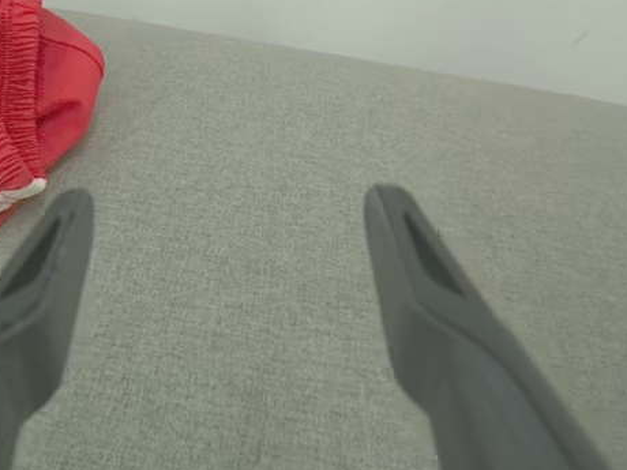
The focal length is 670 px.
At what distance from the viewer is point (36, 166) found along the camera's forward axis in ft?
0.901

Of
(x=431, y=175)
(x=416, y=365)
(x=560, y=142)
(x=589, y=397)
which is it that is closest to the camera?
(x=416, y=365)

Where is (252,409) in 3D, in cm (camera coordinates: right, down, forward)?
(-2.1, 5.9, 22.9)

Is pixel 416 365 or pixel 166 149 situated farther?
pixel 166 149

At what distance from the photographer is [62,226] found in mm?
92

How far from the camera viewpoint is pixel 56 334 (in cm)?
8.3

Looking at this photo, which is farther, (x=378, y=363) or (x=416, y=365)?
(x=378, y=363)

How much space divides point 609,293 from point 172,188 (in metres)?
0.197

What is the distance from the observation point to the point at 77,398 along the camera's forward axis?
0.218 metres

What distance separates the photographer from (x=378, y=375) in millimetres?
248

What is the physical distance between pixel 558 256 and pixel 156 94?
229mm

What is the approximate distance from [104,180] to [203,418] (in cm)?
13.1

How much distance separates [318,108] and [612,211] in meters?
0.165

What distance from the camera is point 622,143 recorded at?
43.0cm

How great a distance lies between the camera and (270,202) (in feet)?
1.009

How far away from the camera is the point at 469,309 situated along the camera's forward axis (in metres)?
0.086

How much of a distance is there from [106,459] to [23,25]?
20.2 cm

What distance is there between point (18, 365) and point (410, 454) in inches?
6.93

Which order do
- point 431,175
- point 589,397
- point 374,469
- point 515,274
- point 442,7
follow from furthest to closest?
point 442,7
point 431,175
point 515,274
point 589,397
point 374,469

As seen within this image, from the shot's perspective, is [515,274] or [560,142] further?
[560,142]

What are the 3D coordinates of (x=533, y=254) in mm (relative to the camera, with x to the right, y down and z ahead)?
(98, 8, 315)

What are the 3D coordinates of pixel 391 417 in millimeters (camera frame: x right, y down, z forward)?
(26, 62, 237)

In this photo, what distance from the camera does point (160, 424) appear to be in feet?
0.716
